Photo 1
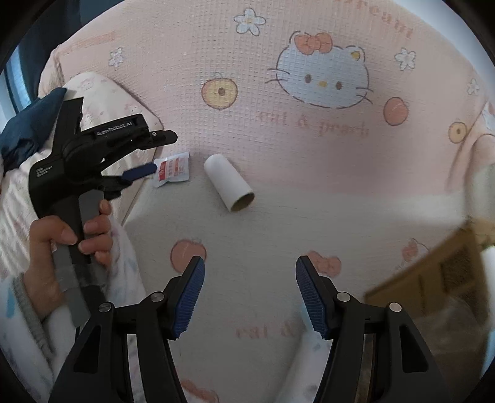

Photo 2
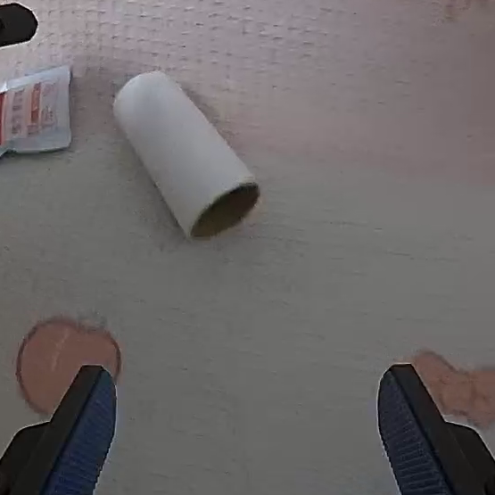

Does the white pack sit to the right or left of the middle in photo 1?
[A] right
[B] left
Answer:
[B]
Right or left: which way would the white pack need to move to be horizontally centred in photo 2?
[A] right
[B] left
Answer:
[A]
